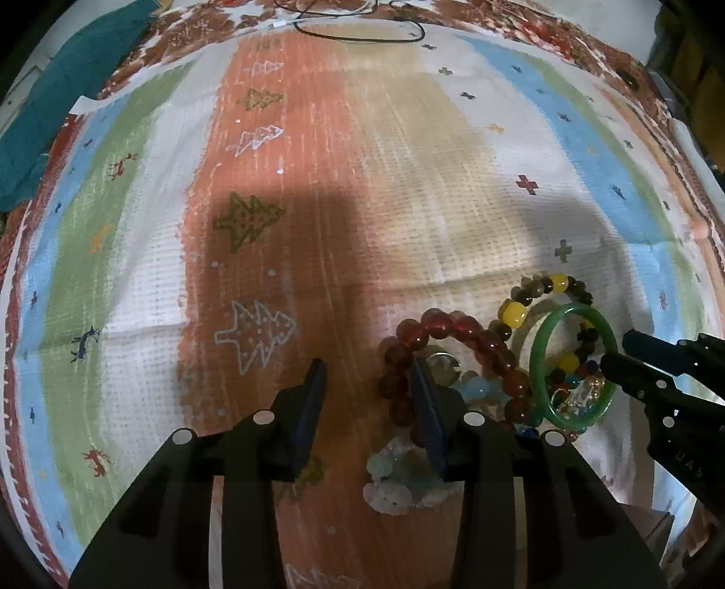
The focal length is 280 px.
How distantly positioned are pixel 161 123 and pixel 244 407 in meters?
0.263

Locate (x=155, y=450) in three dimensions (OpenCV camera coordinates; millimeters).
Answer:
(-110, 78, 97)

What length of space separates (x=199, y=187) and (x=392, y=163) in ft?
0.413

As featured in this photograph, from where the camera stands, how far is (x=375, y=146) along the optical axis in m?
0.165

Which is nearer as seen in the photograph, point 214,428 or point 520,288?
point 214,428

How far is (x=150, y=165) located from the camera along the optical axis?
15.4cm

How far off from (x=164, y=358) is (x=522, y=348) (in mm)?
188

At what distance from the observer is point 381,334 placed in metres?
0.129

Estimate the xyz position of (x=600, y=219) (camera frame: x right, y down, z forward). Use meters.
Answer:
(0.189, -0.065, 0.161)

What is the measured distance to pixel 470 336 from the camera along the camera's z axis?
0.417ft

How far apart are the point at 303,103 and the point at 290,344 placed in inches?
7.20

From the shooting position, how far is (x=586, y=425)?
0.361 feet

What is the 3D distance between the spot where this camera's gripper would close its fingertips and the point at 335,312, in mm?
32

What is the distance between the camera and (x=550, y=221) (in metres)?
0.156

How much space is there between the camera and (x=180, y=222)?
13.7cm

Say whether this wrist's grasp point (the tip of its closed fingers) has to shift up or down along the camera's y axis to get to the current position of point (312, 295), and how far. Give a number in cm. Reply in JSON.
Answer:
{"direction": "up", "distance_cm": 3.7}

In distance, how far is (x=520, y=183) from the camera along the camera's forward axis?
0.164 m

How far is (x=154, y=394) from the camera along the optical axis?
10.6 centimetres

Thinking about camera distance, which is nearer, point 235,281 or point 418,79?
point 235,281

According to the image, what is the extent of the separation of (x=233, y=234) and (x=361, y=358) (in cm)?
9.5

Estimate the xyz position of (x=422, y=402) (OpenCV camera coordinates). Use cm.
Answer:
(2.0, 3.6, 9.3)

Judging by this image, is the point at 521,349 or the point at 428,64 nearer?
the point at 521,349

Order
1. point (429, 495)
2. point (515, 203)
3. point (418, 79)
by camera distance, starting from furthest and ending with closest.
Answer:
point (418, 79), point (515, 203), point (429, 495)

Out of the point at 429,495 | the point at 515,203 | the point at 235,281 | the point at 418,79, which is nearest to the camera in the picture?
the point at 429,495

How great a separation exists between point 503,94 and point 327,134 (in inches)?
7.99

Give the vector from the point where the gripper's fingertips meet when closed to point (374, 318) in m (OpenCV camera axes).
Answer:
(0.004, -0.026, 0.001)

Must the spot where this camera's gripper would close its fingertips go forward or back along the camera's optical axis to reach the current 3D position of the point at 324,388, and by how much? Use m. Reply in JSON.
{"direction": "back", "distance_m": 0.023}
